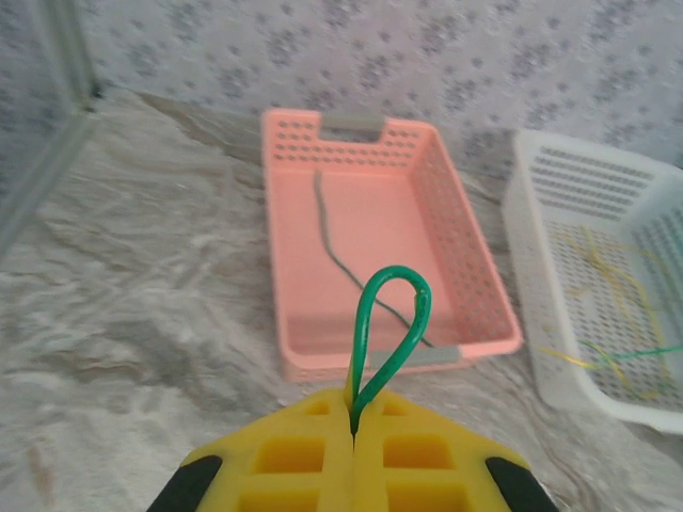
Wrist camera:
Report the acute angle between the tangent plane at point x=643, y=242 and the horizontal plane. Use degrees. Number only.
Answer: 75
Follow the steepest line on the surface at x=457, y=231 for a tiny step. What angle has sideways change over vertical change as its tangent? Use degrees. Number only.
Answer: 4
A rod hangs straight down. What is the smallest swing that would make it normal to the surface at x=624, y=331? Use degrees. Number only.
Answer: 0
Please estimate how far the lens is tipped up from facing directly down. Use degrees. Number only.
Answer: 37
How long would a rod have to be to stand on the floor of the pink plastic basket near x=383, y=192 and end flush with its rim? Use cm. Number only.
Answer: 8.1
